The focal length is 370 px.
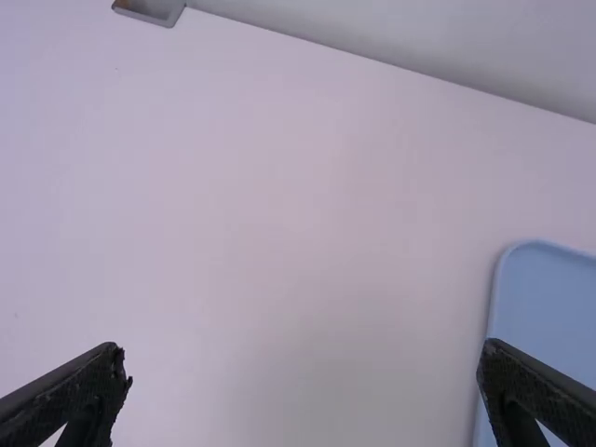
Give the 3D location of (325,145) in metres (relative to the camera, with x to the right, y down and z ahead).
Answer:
(0.022, -0.069, 0.308)

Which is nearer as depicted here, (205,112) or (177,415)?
(177,415)

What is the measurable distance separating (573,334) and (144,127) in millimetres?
369

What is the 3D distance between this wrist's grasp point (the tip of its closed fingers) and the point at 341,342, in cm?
16.8

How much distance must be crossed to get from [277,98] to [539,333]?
278mm

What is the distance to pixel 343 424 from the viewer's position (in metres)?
0.237

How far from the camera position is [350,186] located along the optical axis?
296mm

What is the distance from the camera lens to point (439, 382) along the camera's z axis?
249 mm

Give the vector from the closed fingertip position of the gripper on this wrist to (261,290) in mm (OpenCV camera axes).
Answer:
(-28, 10, 169)

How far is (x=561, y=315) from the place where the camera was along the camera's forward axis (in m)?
0.267

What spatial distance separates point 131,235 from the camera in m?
0.272

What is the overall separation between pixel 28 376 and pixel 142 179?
15.5 cm

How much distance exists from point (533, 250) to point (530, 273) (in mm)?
18

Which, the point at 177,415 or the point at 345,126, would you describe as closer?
the point at 177,415

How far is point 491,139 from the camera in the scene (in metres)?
0.321

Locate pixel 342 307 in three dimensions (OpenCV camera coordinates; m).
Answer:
(0.031, 0.057, 0.263)

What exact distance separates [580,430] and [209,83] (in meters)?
0.333

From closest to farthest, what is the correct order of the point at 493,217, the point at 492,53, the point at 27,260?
the point at 27,260 < the point at 493,217 < the point at 492,53

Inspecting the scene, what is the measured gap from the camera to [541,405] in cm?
7.0

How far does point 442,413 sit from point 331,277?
117mm

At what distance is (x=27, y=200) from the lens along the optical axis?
0.906ft

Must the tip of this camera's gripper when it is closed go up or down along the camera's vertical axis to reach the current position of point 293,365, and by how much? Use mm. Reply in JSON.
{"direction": "down", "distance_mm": 59}

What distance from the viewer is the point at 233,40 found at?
34.2 cm

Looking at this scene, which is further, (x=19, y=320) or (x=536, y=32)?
(x=536, y=32)

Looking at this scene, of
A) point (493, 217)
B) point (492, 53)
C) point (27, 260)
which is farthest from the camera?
point (492, 53)

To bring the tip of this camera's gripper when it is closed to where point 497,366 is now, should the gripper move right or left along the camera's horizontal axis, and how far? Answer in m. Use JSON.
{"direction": "right", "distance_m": 0.046}

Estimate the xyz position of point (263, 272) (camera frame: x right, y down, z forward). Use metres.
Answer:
(-0.026, 0.033, 0.268)
